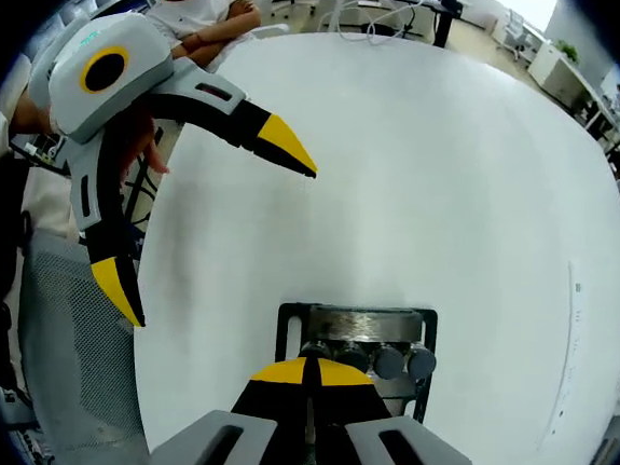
> depth from camera for pixel column 313, row 304
Somewhere near 7.3 in.
> distance from camera to pixel column 256, row 431?
The depth is 1.7 in.
> quick check: pixel column 369, row 237 or pixel column 338, row 138 closer to cam?
The closer one is pixel column 369, row 237.
> what depth is pixel column 431, row 174 at
It's 8.5 in away.
> Estimate the distance between the camera and pixel column 206, row 209.
Its depth is about 9.0 in.
> Could you estimate how far pixel column 394, row 223 is from the camera?
8.0 in or so.
